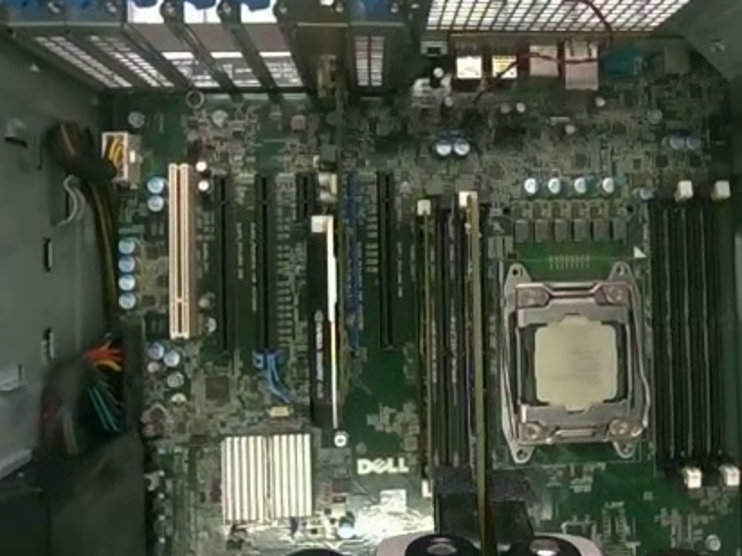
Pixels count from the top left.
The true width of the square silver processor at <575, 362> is 0.043 m.
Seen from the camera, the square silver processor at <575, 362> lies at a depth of 0.366 m.
